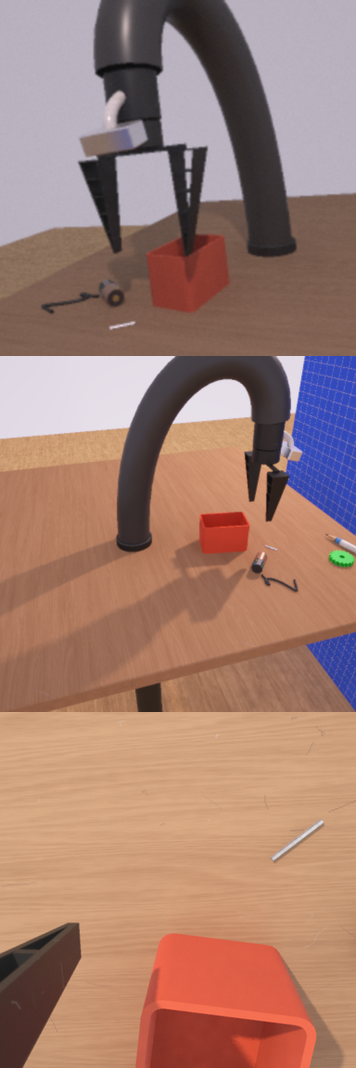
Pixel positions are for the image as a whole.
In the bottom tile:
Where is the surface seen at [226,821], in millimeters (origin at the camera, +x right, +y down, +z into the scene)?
(25, -36, 211)

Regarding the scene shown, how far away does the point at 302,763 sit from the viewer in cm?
20.1

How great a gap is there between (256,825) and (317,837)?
0.107 ft

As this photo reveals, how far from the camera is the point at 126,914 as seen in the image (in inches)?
8.92

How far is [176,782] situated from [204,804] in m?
0.02

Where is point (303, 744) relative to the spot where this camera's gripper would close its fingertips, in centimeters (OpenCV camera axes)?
(4.5, -8.9, 6.3)

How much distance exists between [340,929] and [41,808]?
17.3 centimetres

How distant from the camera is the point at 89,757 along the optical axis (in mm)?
206

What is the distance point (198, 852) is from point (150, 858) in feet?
0.08

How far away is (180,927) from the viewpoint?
0.23 meters

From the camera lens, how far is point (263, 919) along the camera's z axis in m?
0.22

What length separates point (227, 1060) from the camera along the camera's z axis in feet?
0.80

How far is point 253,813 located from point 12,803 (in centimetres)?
12.5

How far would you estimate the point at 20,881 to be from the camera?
22.5cm

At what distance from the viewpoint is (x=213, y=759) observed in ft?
0.67

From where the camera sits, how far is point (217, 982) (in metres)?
0.18

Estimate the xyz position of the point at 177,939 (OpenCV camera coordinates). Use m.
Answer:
(0.000, 0.027, 0.220)

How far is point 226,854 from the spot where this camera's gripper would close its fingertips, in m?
0.09

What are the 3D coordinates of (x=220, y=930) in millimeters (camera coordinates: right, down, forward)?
(24, 23, 226)

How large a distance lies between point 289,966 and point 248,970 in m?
0.05
